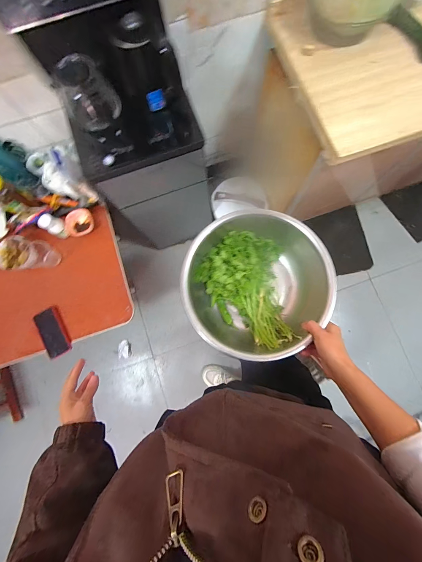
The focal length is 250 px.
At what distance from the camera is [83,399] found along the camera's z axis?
17.48 inches

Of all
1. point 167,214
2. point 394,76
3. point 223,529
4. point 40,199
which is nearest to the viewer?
point 223,529

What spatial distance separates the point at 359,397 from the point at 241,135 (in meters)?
1.093

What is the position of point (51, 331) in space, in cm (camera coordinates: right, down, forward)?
(-52.2, 15.8, 85.2)

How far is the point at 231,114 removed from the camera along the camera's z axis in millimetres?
974

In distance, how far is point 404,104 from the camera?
613 millimetres

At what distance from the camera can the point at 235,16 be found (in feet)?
2.124

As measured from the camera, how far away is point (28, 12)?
0.422 m

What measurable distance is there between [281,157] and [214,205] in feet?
1.186

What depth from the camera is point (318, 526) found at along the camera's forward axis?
0.126m

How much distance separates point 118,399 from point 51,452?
2.992ft

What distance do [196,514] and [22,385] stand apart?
146.0 cm

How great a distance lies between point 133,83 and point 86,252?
558mm

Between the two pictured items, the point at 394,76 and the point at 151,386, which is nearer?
the point at 394,76

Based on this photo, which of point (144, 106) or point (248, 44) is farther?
point (248, 44)

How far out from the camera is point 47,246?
867 mm

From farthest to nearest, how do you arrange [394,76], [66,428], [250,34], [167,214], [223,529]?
[167,214] > [250,34] > [394,76] > [66,428] > [223,529]

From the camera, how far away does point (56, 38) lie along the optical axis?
0.494 m

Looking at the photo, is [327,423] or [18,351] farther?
[18,351]

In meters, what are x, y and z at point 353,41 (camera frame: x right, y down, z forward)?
(0.376, -0.635, 0.594)

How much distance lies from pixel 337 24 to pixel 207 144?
0.588 m

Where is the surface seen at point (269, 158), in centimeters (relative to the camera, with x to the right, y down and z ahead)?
(23.6, -50.1, 96.1)

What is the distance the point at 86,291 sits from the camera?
89.8 cm
